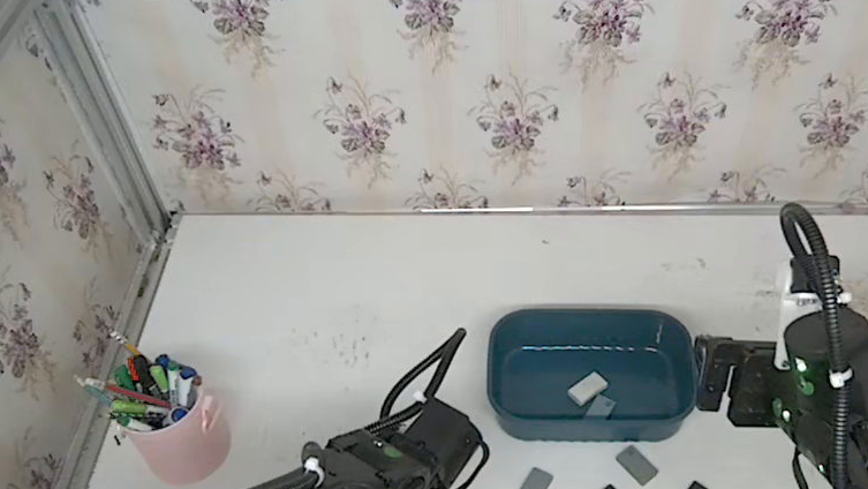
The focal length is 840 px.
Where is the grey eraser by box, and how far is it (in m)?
(635, 465), 0.964 m
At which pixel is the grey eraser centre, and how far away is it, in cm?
(534, 484), 94.8 cm
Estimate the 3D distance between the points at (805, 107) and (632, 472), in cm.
56.0
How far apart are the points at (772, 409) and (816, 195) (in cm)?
68.0
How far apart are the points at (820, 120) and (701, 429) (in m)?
0.482
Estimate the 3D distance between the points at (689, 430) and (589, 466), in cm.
12.7
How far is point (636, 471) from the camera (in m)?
0.964
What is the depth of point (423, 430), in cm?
72.6
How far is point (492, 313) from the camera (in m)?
1.032
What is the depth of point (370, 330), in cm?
108.6
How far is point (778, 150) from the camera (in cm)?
119.9
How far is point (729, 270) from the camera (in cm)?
115.9
